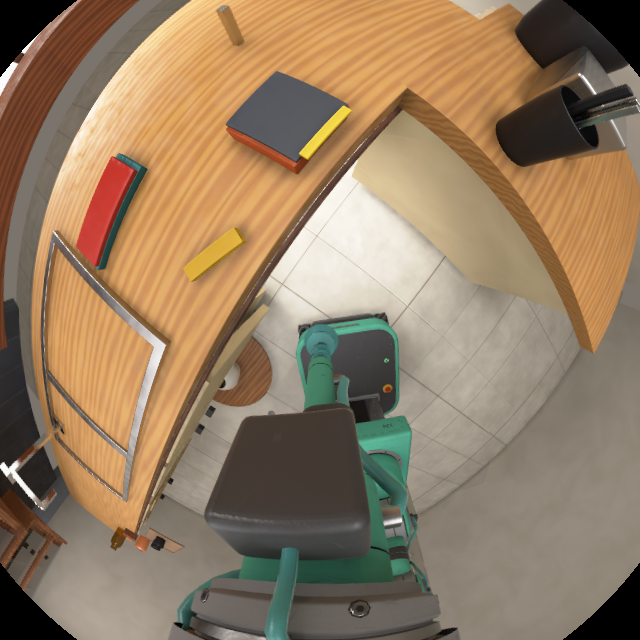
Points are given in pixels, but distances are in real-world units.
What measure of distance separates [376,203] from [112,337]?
126.5 cm

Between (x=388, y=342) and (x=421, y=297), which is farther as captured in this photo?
(x=421, y=297)

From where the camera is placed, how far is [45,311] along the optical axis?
36.3cm

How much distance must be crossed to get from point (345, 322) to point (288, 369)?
0.50m

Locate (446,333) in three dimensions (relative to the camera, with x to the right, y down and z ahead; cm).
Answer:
(79.0, 8.4, 137.0)

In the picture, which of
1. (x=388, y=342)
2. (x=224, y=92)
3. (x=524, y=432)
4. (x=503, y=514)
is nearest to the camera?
(x=224, y=92)

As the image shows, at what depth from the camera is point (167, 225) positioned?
334mm

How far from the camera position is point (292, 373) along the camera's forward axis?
57.01 inches

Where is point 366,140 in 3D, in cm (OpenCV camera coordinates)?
(8.5, -33.0, 35.4)

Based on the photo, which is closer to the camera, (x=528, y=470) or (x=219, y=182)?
(x=219, y=182)

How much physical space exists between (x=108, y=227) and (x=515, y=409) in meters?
2.69

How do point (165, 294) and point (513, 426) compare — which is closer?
point (165, 294)

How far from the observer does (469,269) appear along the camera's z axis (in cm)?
106.9

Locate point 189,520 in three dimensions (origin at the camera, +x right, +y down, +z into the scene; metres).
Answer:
(-1.584, 2.433, 1.914)

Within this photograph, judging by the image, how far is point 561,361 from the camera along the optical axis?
57.17 inches

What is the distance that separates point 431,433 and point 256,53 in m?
2.18

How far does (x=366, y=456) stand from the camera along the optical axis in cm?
8.7

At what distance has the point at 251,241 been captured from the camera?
345mm

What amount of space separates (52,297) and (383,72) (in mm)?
927

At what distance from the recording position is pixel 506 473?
150.4 centimetres

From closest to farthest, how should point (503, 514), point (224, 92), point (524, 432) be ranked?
point (224, 92) < point (503, 514) < point (524, 432)

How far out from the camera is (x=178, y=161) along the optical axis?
0.30 metres

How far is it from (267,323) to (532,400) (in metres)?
2.42
